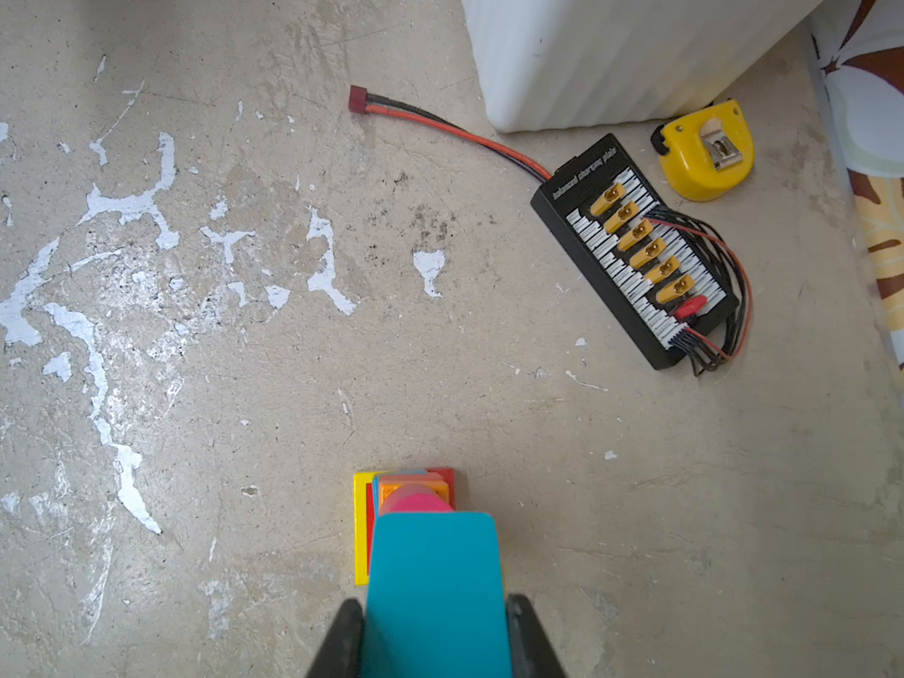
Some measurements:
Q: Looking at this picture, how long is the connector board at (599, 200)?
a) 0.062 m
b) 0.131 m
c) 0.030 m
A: b
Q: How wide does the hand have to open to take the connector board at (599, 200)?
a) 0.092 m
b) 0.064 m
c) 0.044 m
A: b
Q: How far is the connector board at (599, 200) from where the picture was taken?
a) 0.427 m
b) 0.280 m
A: b
